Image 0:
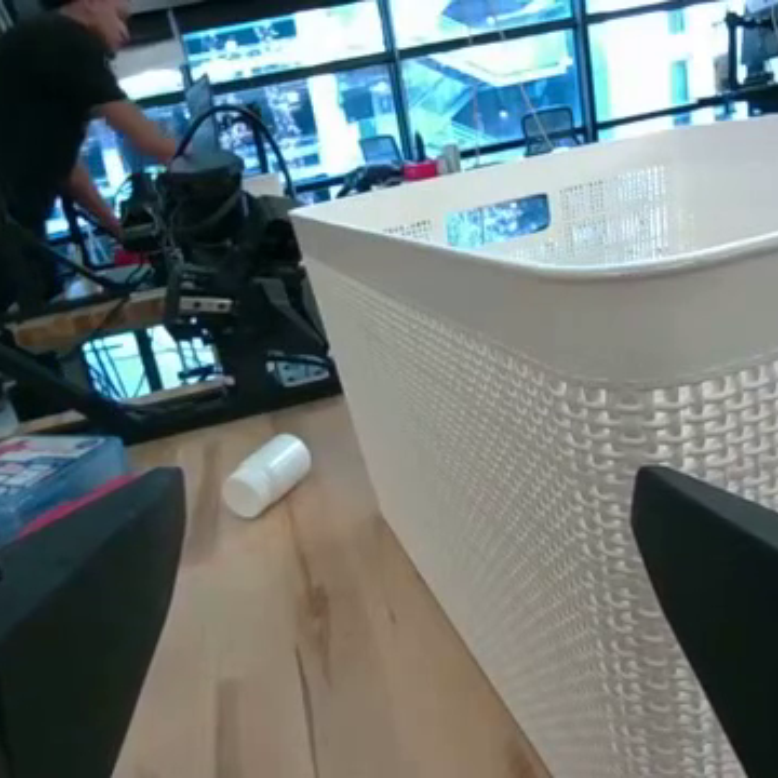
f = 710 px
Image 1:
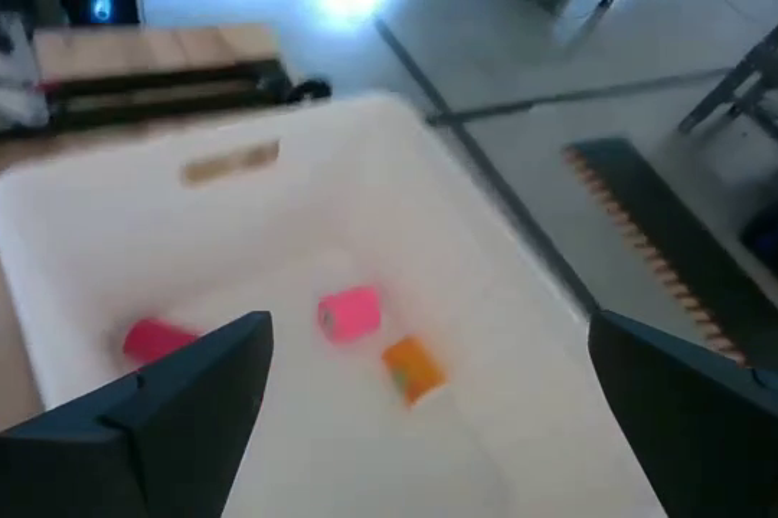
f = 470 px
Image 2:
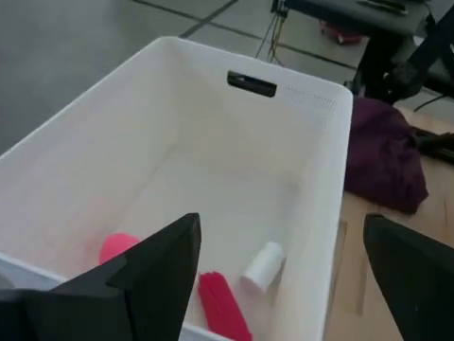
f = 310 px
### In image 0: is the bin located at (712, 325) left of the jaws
no

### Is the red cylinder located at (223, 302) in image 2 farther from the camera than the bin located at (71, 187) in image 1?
yes

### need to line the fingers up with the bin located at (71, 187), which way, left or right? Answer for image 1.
left

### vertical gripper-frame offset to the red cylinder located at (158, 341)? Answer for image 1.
down by 16.2 cm

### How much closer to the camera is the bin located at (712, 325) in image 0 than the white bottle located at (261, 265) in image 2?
31.9 cm

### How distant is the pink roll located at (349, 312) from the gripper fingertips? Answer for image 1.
37.4 cm

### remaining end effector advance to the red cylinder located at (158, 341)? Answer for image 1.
27.2 cm

